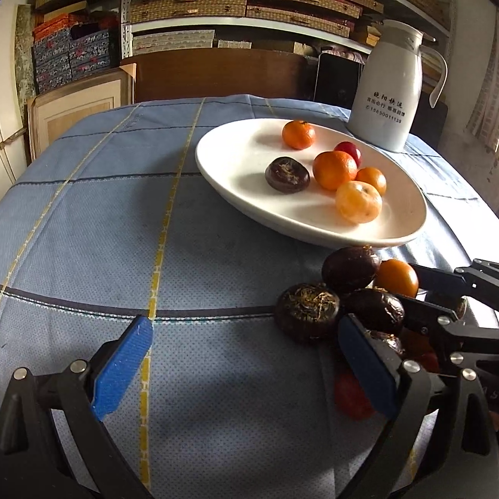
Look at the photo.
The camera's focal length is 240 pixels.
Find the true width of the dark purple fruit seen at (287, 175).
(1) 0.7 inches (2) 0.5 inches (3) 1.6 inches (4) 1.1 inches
3

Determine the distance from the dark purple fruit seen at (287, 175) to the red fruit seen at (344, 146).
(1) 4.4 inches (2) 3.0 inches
1

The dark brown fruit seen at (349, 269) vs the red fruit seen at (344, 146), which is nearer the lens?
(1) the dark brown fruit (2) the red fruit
1

